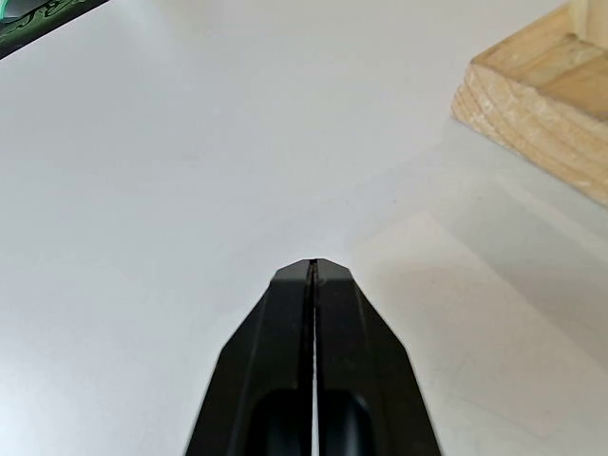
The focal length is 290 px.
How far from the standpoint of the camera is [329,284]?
3.07 inches

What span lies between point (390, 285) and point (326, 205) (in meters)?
0.05

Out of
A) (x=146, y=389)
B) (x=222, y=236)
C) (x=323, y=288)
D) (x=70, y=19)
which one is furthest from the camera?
(x=70, y=19)

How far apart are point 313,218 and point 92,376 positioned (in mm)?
110

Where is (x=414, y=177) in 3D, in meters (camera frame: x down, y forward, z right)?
(-0.034, 0.135, 0.049)

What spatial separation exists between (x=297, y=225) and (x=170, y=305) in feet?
0.21

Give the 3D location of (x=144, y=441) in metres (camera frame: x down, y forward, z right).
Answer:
(0.065, 0.097, -0.056)

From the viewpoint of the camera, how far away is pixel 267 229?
0.438 feet

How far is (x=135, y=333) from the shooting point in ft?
0.39

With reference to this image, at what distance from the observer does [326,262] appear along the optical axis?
0.10 m

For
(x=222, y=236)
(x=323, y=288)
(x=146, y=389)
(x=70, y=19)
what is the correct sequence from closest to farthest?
(x=323, y=288) → (x=146, y=389) → (x=222, y=236) → (x=70, y=19)

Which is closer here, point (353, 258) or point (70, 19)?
point (353, 258)

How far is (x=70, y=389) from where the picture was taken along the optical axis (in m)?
0.11

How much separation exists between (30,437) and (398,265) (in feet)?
0.51

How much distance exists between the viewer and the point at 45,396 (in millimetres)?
113

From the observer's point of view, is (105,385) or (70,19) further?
(70,19)

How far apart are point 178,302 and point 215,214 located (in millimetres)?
46

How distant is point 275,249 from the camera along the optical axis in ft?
0.42

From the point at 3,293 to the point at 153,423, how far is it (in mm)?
117

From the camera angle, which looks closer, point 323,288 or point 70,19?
point 323,288

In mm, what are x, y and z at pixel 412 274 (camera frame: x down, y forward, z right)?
(10, 114, 41)

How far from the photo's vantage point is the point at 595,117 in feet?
0.32

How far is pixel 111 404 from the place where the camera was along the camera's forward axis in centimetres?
10.6
